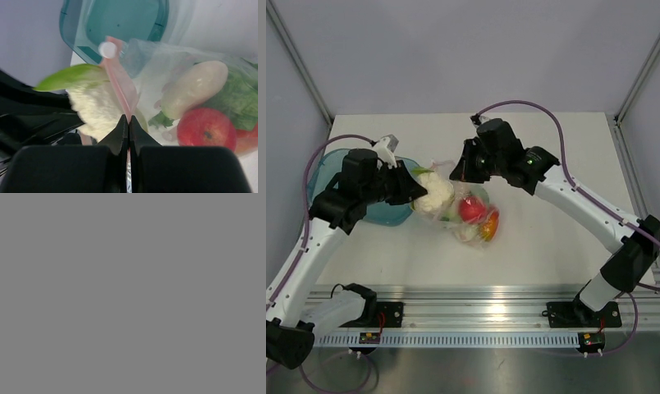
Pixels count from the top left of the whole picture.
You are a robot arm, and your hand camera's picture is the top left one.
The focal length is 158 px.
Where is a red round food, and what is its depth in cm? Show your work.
Position in the image: (206, 128)
Endpoints: (178, 124), (236, 131)
Size in pixels = sqrt((236 - 178)^2 + (131 - 124)^2) = 58 px
Real size ≈ 8.3 cm
Distance from the camera = focal length * real size / size in pixels = 158 * 8.3 / 58 = 22.6 cm
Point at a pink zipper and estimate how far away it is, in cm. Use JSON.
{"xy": [119, 78], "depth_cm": 16.6}
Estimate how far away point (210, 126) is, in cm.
22.6
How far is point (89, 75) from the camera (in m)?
0.174
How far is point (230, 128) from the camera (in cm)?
22.8
